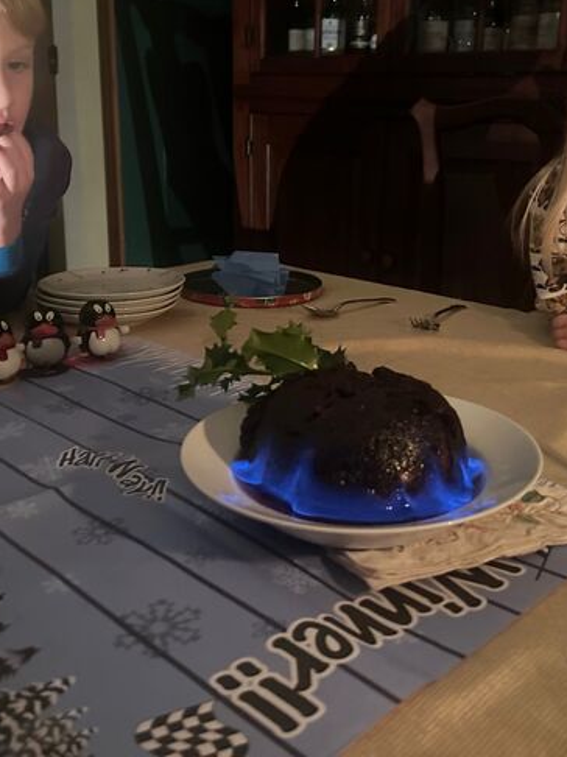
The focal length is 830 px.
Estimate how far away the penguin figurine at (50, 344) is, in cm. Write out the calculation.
Opposite edges: (46, 308), (46, 373)
True size ≈ 7.4 cm
Size in pixels = 373 - 308 = 65 px
Distance from the camera = focal length * true size / size in pixels = 830 * 7.4 / 65 = 94.5 cm
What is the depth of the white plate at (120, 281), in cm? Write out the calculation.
Opposite edges: (38, 287), (183, 278)
True size ≈ 21.3 cm
Size in pixels = sqrt((183 - 38)^2 + (287 - 278)^2) = 145 px
Distance from the camera = focal length * true size / size in pixels = 830 * 21.3 / 145 = 121.9 cm
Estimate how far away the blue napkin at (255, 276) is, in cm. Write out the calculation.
Opposite edges: (213, 273), (288, 276)
True size ≈ 11.5 cm
Size in pixels = sqrt((288 - 213)^2 + (276 - 273)^2) = 75 px
Distance from the camera = focal length * true size / size in pixels = 830 * 11.5 / 75 = 127.3 cm
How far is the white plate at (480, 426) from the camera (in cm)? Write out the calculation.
Opposite edges: (187, 478), (543, 467)
True size ≈ 25.9 cm
Size in pixels = sqrt((543 - 187)^2 + (478 - 467)^2) = 356 px
Distance from the camera = focal length * true size / size in pixels = 830 * 25.9 / 356 = 60.4 cm
